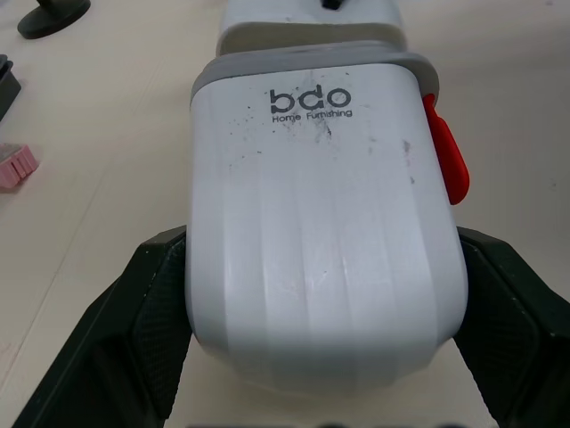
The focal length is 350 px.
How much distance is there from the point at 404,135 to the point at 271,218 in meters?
0.036

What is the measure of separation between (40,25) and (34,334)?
17.62 inches

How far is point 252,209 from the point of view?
0.240ft

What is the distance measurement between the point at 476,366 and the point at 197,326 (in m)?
0.059

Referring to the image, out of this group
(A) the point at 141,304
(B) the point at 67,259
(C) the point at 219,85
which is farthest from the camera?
(B) the point at 67,259

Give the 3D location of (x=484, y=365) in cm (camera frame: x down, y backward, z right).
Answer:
(3.1, -7.0, 4.0)

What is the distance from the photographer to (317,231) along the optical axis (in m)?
0.070

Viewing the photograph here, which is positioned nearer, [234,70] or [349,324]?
[349,324]

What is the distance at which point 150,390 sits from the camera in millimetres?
63

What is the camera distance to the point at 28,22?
1.524 ft

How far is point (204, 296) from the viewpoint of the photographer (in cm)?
6.9

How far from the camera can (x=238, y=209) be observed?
7.4 centimetres

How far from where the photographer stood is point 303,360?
0.064 m

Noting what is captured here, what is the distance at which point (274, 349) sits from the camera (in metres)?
0.065

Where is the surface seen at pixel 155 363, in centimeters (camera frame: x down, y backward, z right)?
(2.8, -6.4, -2.4)

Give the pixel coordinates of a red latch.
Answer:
(444, 161)

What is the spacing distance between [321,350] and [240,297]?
0.018 meters
